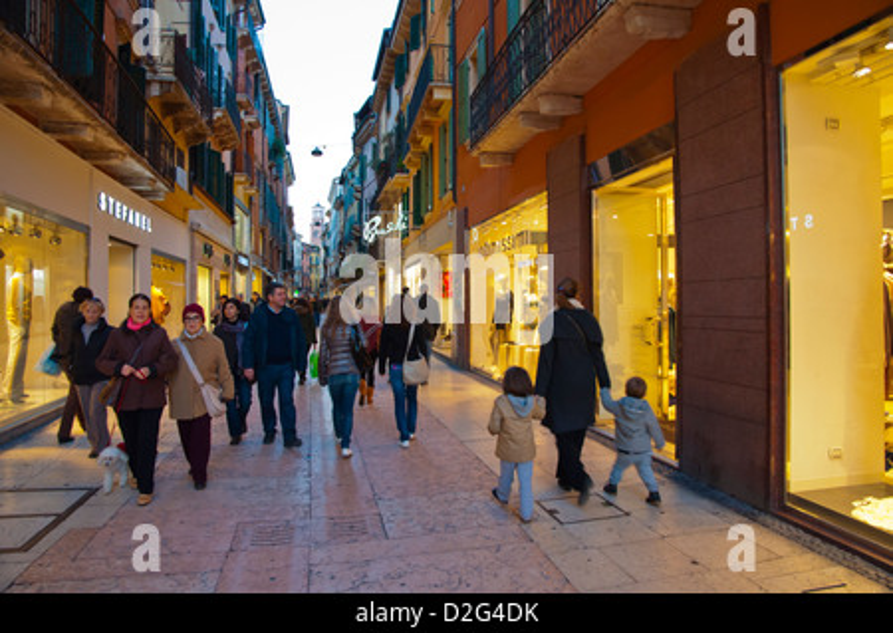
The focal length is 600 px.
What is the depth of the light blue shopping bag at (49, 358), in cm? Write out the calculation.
Opposite edges: (53, 343), (53, 376)
True size ≈ 36.1 cm
Size in pixels = 376 − 343 = 33 px
Distance = focal length × true size / size in pixels = 600 × 36.1 / 33 = 656.4 cm
